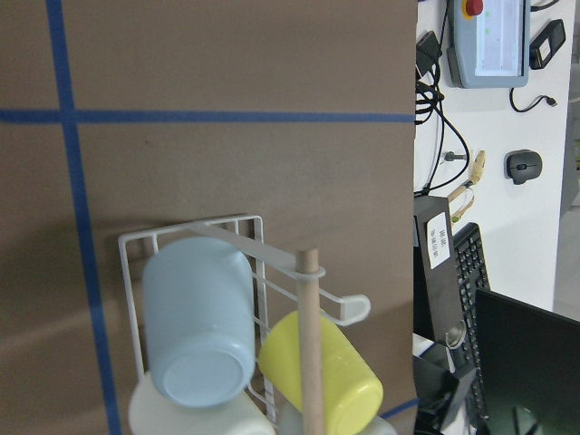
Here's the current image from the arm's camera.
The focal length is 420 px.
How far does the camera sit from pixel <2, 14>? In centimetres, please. Along the camera's viewing axis, pixel <2, 14> is 28.4 cm out.
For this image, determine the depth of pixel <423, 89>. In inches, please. The estimated depth of pixel <423, 89> from the camera is 23.4 in.
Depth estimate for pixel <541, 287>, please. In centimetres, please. Seen from the camera, pixel <541, 287> lies at a depth of 104.7 cm.
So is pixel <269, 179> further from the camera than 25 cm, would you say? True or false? true
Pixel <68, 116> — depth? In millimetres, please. Pixel <68, 116> lies at roughly 316 mm from the camera.
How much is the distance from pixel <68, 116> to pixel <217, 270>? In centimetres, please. In the real scene, pixel <68, 116> and pixel <217, 270> are separated by 17.2 cm, point to point.
